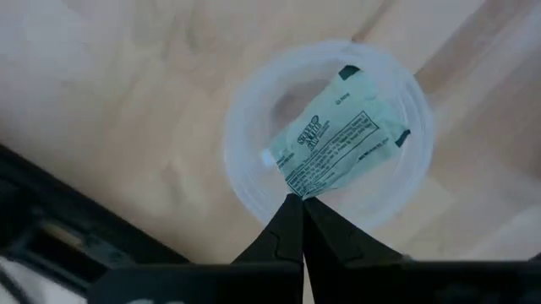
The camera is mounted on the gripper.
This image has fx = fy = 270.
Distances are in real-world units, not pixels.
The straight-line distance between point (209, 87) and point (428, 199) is 20 centimeters.
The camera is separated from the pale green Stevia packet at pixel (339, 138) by 11 centimeters.
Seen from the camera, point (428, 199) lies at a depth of 23 centimeters.
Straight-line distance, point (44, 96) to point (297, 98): 19 centimeters.
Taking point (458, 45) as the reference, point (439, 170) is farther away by 3 centimeters.
